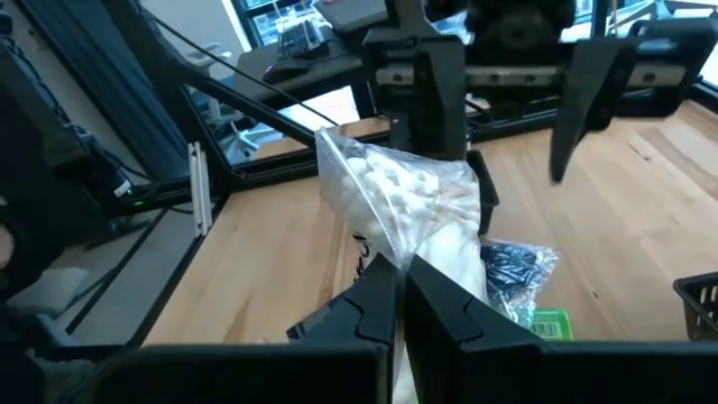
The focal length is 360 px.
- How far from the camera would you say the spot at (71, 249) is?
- Approx. 246.9 centimeters
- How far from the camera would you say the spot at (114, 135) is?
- Approx. 246.8 centimeters
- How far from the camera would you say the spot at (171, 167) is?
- Approx. 282.7 centimeters
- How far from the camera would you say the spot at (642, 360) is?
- Approx. 3.5 centimeters
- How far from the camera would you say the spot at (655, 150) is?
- Approx. 43.6 centimeters
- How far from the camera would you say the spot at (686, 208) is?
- Approx. 35.9 centimeters
